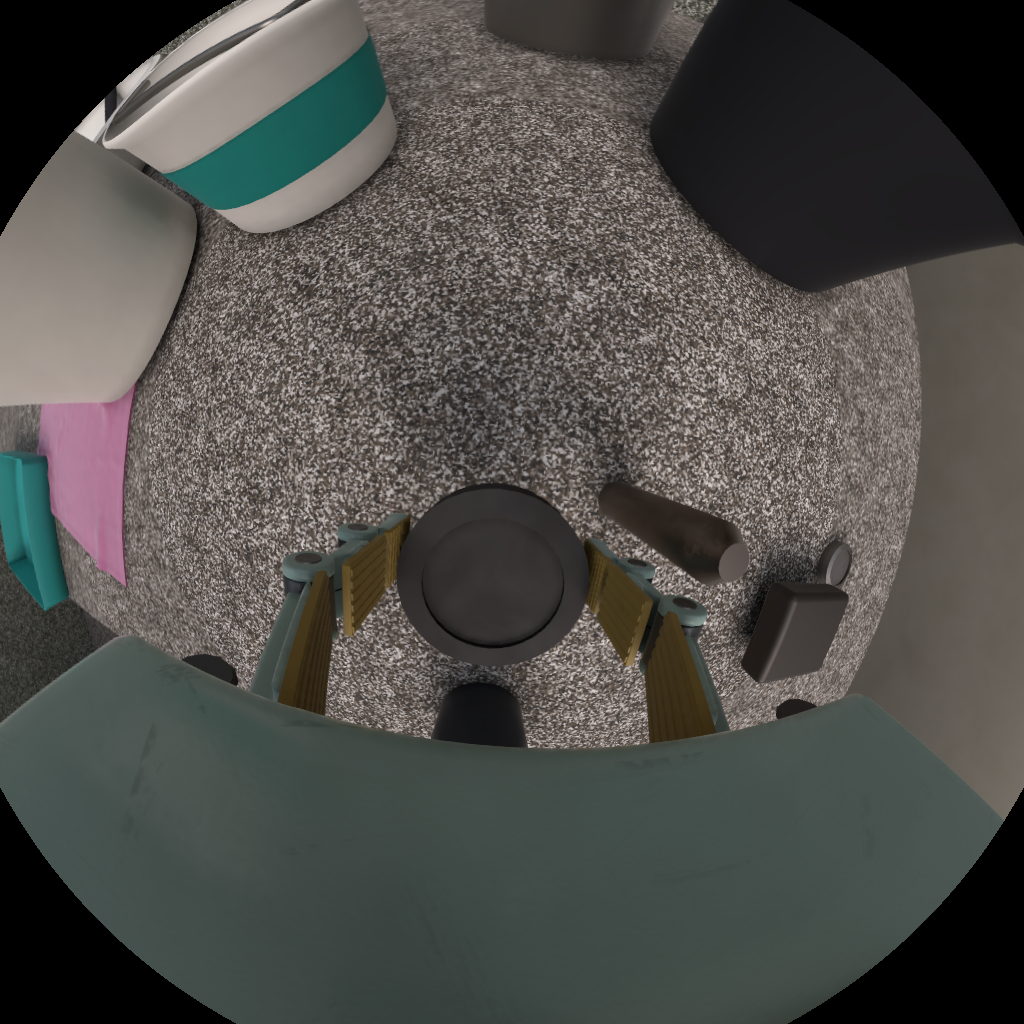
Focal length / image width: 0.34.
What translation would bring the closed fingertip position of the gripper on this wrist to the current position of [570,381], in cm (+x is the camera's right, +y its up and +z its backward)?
(6.3, 14.8, -10.5)

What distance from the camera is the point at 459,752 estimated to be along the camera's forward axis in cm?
2.7

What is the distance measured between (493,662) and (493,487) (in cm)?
10.7

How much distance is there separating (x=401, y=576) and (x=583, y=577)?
103 mm

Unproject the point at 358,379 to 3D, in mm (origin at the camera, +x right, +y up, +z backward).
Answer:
(-145, 125, -292)

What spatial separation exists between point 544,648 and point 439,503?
0.107 metres

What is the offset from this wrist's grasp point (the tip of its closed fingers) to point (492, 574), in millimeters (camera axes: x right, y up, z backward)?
(-1, -6, 5)

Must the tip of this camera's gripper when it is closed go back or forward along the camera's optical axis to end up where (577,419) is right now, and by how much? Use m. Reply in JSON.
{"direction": "forward", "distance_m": 0.112}

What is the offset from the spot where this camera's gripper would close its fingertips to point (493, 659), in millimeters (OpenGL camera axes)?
(-2, -61, -3)

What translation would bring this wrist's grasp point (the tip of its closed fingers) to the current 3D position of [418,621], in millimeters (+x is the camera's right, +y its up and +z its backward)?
(-45, -36, 4)

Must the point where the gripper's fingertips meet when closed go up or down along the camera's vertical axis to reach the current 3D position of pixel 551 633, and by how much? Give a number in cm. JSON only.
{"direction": "down", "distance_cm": 4.3}

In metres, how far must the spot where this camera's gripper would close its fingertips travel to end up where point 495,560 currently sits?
0.007

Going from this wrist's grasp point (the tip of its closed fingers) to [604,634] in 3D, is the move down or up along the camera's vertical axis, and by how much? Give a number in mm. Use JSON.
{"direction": "down", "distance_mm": 104}

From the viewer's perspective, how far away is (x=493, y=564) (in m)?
0.191

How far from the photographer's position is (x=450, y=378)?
297mm

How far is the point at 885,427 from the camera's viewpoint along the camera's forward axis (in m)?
0.325

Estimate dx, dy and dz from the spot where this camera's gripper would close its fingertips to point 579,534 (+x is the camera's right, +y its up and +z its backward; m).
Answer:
(0.074, 0.007, -0.134)

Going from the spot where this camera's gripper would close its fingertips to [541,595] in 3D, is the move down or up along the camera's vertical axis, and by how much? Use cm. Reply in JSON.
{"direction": "down", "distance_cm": 1.9}

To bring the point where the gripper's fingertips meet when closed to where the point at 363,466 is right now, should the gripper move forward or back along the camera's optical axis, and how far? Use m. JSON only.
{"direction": "forward", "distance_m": 0.111}

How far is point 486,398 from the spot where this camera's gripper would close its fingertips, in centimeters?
16.8
